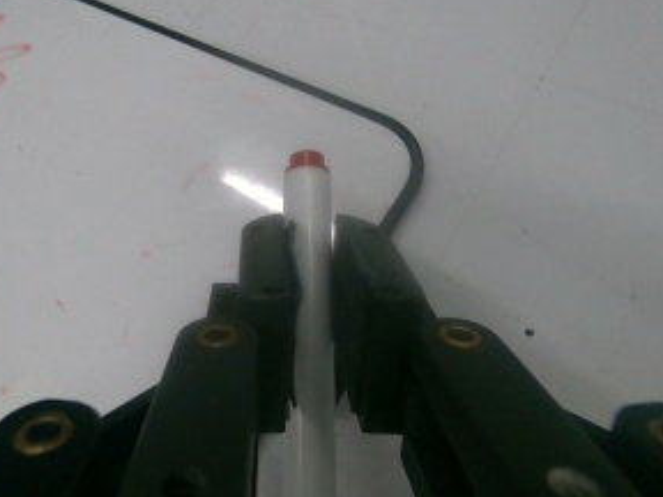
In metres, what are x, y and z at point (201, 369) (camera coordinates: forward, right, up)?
(0.065, -0.017, -0.016)

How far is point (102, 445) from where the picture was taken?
0.192 ft

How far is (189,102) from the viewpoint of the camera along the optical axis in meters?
0.160

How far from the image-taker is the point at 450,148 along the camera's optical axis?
5.91 inches

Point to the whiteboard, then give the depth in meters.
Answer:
(70,199), 0.147 meters

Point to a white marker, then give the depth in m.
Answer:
(311,268), 0.102 m

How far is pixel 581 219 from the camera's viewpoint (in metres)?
0.138

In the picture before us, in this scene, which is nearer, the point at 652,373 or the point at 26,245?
the point at 652,373

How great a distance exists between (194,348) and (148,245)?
78mm

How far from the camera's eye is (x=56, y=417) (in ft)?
0.191

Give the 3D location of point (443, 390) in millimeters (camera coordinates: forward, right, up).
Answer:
(66, 14, -18)

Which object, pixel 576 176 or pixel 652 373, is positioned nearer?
pixel 652 373

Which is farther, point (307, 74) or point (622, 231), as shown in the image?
point (307, 74)

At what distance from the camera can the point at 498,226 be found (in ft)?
0.454

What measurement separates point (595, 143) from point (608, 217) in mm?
23

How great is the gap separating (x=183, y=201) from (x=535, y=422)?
112mm

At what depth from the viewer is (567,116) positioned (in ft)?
0.499

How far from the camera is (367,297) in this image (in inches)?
3.16

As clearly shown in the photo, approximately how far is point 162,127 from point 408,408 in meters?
0.121
